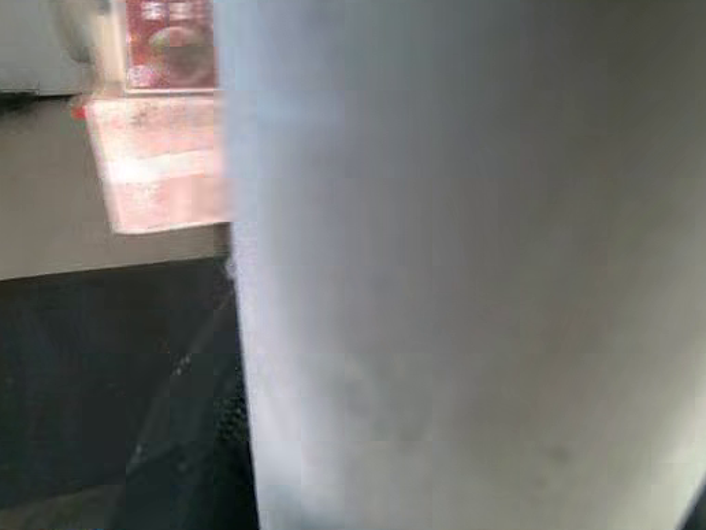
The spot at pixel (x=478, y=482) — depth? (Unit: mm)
63 millimetres
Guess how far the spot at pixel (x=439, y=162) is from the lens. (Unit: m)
0.048 metres
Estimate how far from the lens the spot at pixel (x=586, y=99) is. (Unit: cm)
4.4 centimetres
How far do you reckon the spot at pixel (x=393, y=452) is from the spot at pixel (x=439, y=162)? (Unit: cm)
3.4 centimetres
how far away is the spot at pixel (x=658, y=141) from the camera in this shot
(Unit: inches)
1.8 inches
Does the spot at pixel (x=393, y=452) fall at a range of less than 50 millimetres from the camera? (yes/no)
No
